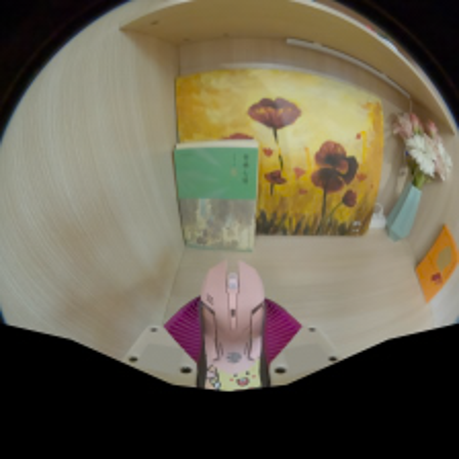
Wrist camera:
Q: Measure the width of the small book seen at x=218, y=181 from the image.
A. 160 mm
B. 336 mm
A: A
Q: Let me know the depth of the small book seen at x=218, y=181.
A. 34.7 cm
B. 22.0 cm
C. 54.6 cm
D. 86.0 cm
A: A
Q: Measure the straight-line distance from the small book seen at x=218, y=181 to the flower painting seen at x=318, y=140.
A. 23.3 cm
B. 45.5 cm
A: A
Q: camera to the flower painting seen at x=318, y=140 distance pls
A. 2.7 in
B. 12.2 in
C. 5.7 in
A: B
